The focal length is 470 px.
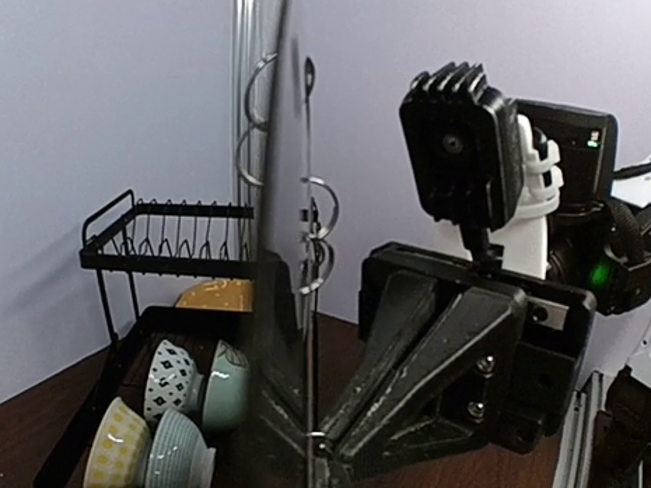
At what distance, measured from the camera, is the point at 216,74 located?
0.836 meters

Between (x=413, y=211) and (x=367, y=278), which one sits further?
(x=413, y=211)

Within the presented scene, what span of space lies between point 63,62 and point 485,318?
2.138 ft

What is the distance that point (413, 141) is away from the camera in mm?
153

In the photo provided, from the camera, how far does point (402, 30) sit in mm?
709

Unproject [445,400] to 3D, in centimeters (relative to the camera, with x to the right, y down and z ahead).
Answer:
(4.5, 5.9, 16.7)

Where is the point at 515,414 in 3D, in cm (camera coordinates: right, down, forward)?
(7.5, 6.7, 16.7)

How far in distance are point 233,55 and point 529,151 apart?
82.9cm

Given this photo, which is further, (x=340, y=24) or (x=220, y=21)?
(x=220, y=21)

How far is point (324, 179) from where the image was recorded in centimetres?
87.2

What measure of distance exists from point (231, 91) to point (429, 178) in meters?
0.808

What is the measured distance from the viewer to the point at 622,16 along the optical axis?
20.84 inches

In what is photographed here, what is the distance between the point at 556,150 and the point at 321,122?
715 mm

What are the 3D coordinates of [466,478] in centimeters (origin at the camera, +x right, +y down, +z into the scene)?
(17.3, 28.4, 50.6)

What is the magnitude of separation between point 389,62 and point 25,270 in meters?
0.653

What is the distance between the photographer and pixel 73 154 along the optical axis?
24.19 inches

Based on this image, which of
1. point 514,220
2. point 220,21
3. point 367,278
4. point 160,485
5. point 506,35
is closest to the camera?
point 514,220

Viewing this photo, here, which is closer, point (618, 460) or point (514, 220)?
point (514, 220)

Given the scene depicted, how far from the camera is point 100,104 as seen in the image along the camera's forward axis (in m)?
0.635

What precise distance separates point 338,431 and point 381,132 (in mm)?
704

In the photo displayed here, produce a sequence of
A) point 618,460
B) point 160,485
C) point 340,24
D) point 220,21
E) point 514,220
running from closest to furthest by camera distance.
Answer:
point 514,220 → point 160,485 → point 618,460 → point 340,24 → point 220,21

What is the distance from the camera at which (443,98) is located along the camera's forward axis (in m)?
0.136

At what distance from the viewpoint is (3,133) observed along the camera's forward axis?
508 millimetres
